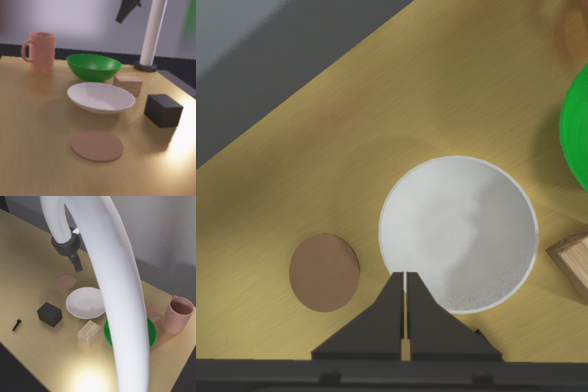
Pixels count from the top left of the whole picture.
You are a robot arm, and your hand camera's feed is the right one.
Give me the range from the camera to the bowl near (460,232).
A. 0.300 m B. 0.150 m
A.
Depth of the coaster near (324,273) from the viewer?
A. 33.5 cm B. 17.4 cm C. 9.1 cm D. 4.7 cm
A.
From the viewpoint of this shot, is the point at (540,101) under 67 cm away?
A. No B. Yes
B.
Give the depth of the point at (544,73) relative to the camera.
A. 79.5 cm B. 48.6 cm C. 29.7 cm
C.
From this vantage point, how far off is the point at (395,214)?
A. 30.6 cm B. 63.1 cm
A.
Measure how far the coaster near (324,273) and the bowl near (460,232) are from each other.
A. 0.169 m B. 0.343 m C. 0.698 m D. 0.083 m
A.
